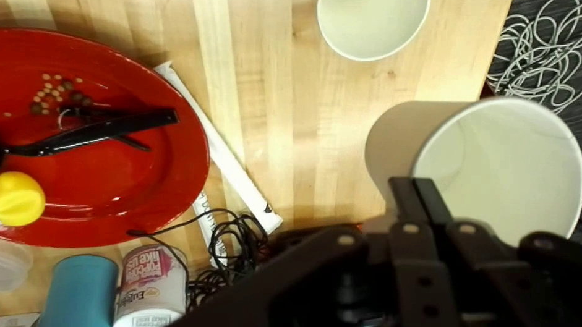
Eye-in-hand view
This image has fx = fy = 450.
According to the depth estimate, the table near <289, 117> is 46.1 cm from the camera.
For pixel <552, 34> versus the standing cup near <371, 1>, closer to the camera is the standing cup near <371, 1>.
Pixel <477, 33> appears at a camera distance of 42.0 cm.
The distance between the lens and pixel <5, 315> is 61.7 cm.
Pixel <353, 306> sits 12.1 cm from the camera.
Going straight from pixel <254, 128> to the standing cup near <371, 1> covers 17.6 cm.
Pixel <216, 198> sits 52.1 cm from the camera.
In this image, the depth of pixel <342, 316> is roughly 12.1 cm.
